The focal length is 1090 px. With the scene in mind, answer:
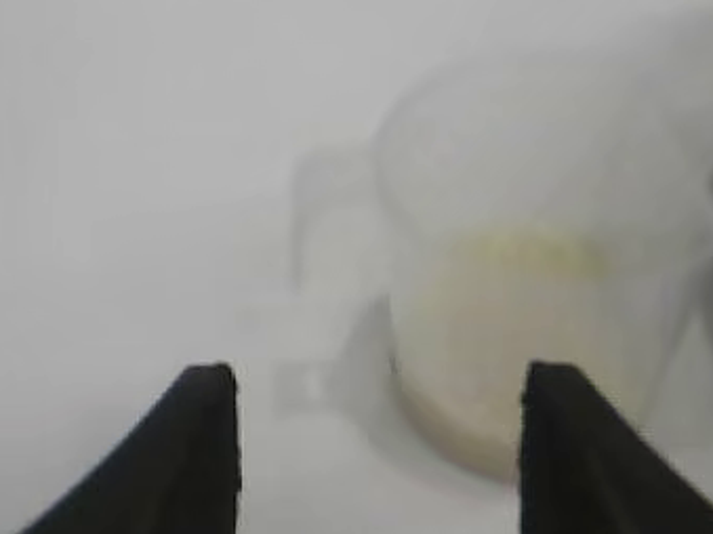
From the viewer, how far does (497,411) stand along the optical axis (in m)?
0.217

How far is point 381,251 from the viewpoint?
0.288 metres

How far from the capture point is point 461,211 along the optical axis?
0.248m

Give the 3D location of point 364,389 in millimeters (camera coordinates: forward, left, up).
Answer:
(256, -2, -29)

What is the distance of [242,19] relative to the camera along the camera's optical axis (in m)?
0.366

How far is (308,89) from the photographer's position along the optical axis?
0.338 meters

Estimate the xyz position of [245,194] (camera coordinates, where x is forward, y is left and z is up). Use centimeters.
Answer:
(30.4, 3.1, 2.0)

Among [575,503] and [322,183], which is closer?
[575,503]

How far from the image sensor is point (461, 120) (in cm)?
22.9

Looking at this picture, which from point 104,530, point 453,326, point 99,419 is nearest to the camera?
point 104,530

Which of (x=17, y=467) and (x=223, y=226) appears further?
(x=223, y=226)

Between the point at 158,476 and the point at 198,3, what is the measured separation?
0.302 m

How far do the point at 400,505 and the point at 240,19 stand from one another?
0.194 meters

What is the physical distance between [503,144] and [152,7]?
0.593 ft

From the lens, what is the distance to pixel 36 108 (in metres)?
0.334

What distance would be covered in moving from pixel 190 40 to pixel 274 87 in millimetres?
39

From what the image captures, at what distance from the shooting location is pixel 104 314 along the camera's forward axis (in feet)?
0.900

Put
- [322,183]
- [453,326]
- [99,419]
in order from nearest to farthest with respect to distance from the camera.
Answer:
[453,326]
[99,419]
[322,183]

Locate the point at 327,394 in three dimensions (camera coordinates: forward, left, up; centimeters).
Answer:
(25.5, 0.7, -2.9)

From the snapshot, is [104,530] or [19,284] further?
[19,284]

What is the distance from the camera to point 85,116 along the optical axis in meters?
0.330

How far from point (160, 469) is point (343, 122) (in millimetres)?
238

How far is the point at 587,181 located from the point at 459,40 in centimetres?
12.7
